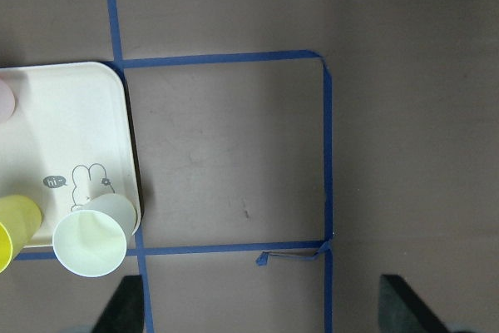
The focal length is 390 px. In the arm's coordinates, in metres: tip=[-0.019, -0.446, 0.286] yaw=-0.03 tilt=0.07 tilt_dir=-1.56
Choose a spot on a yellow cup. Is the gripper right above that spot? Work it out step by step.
Yellow cup: pixel (2, 225)
Where the gripper would land: (246, 144)
Error right in the image ≈ -0.253 m
Error up in the image ≈ -0.063 m
Image right, in the arm's axes = (cos(yaw), sin(yaw)) = (cos(-0.03), sin(-0.03)) = (1.000, -0.030)
Image up, in the arm's axes = (-sin(yaw), cos(yaw)) = (0.030, 1.000)
Move = error right · image right + error up · image up = -0.253 · (1.000, -0.030) + (-0.063) · (0.030, 1.000) = (-0.255, -0.055) m
New position = tip + move = (-0.019, -0.446) + (-0.255, -0.055) = (-0.274, -0.501) m
Distance to move = √((-0.255)² + (-0.055)²) = 0.261 m
Lined up (within 0.02 m)? 0.261 ≥ 0.02, so no
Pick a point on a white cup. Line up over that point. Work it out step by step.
White cup: pixel (91, 236)
Where the gripper would land: (246, 144)
Error right in the image ≈ -0.192 m
Error up in the image ≈ -0.108 m
Image right, in the arm's axes = (cos(yaw), sin(yaw)) = (cos(-0.03), sin(-0.03)) = (1.000, -0.030)
Image up, in the arm's axes = (-sin(yaw), cos(yaw)) = (0.030, 1.000)
Move = error right · image right + error up · image up = -0.192 · (1.000, -0.030) + (-0.108) · (0.030, 1.000) = (-0.195, -0.102) m
New position = tip + move = (-0.019, -0.446) + (-0.195, -0.102) = (-0.214, -0.548) m
Distance to move = √((-0.195)² + (-0.102)²) = 0.220 m
Already lined up (within 0.02 m)? 0.220 ≥ 0.02, so no
